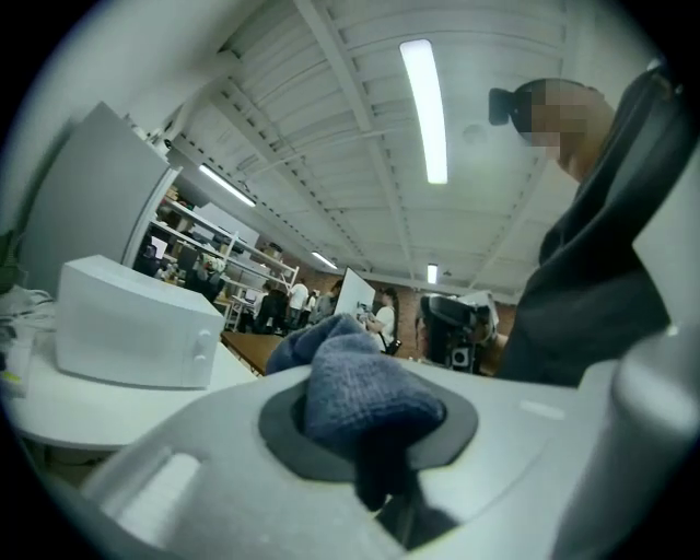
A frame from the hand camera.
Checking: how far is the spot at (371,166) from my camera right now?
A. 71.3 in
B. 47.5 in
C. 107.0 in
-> A
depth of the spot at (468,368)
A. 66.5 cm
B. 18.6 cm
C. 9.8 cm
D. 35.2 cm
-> B
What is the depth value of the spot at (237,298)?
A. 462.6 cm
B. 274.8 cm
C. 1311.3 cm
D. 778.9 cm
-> B
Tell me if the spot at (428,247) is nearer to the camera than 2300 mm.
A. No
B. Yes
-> A
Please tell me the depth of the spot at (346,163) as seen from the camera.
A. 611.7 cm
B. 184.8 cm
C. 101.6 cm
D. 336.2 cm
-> B
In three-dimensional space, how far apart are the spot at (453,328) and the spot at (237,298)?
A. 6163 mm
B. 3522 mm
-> B
